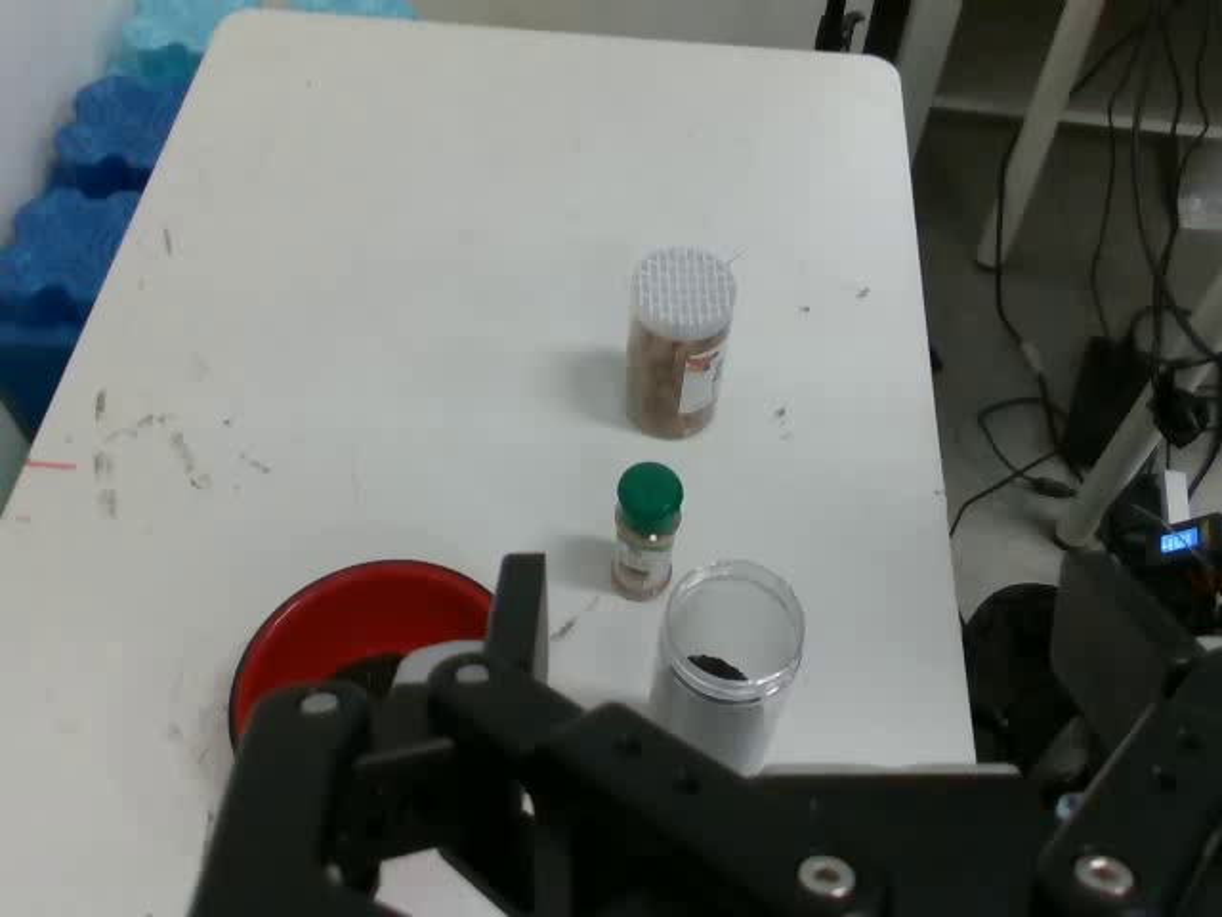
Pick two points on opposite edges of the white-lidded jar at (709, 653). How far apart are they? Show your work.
Actual size ≈ 5.9 cm
Edges: (661, 635), (790, 684)
Size in the image = sqrt((790 - 661)^2 + (684 - 635)^2) = 138 px
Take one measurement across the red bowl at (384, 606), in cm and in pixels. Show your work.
Actual size ≈ 13.2 cm
Edges: (234, 680), (469, 579)
Size in the image = sqrt((469 - 234)^2 + (680 - 579)^2) = 256 px
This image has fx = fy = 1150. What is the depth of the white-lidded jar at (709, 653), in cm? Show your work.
Distance = focal length * actual size / size in the image = 1150 * 5.9 / 138 = 49.2 cm
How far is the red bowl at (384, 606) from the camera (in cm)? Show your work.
Distance = focal length * actual size / size in the image = 1150 * 13.2 / 256 = 59.3 cm
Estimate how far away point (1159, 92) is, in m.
1.533
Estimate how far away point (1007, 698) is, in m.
1.148
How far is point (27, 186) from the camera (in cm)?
98.4
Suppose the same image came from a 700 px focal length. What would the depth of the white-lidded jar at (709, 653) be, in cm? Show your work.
Distance = focal length * actual size / size in the image = 700 * 5.9 / 138 = 29.9 cm
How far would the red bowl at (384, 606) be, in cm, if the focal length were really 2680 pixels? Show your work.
Distance = focal length * actual size / size in the image = 2680 * 13.2 / 256 = 138.2 cm
